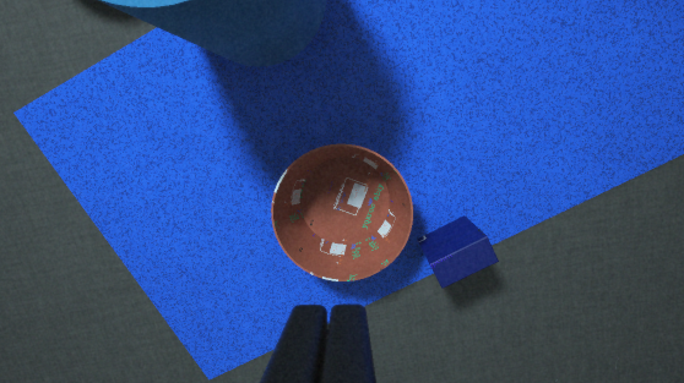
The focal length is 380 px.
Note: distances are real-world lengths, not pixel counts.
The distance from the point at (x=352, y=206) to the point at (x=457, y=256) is 9.8 centimetres.
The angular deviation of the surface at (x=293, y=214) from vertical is 16°.
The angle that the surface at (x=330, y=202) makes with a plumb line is 90°.
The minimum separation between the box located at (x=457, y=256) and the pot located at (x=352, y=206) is 2.0 centimetres.
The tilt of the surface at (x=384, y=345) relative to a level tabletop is 0°.
